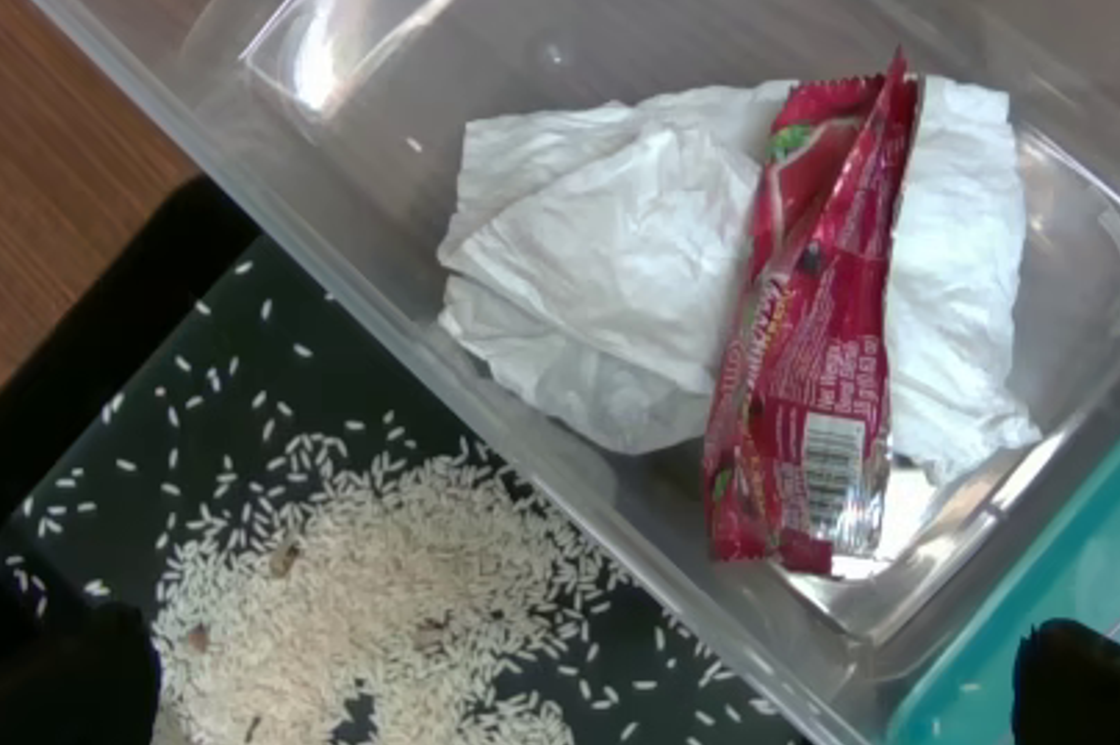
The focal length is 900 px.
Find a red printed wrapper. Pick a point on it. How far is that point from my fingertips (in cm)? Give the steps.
Where the fingertips would meet: pixel (582, 656), depth ~ 9.5 cm
Red printed wrapper: pixel (794, 469), depth ~ 23.7 cm
Ahead = object depth - fingertip depth = 23.7 - 9.5 = 14.2 cm
Right of the fingertips ~ 5.4 cm
Down from the fingertips ~ 0.1 cm
Total distance = sqrt(ahead**2 + right**2 + down**2) = sqrt(14.2**2 + 5.4**2 + 0.1**2) = 15.2 cm
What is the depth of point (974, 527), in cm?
27.5
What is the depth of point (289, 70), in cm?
31.1
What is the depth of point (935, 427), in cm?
24.8
